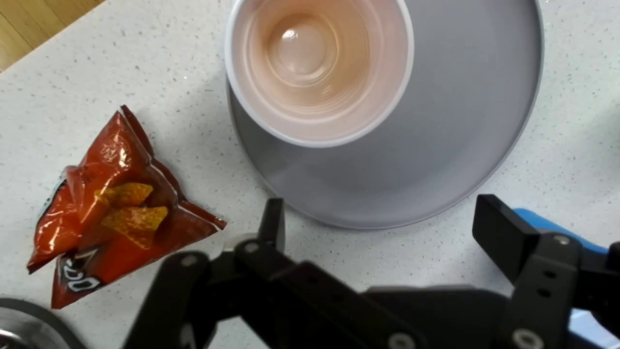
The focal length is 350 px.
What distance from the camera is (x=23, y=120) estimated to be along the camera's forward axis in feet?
0.904

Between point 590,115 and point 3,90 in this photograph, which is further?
point 590,115

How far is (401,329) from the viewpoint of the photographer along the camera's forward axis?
7.1cm

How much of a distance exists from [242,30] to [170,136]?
153 millimetres

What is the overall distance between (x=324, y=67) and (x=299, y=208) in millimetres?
126

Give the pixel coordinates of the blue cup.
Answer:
(552, 226)

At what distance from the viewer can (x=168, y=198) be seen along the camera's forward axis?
0.903 ft

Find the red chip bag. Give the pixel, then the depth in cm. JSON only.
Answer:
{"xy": [114, 208], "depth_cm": 25.4}

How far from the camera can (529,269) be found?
9.1 centimetres

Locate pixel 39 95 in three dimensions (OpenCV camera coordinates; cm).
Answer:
(-20.9, -5.7, 27.1)

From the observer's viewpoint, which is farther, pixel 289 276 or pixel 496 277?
pixel 496 277

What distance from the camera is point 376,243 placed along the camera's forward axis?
0.364 metres

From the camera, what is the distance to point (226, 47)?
0.536 feet

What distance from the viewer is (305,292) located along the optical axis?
0.278 ft

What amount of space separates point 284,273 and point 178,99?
0.232 m

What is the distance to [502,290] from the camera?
41.2 cm

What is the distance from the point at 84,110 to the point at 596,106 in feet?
1.504

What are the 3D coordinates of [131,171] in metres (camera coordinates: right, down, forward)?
(-0.128, 0.001, 0.250)

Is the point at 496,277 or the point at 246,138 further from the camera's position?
the point at 496,277
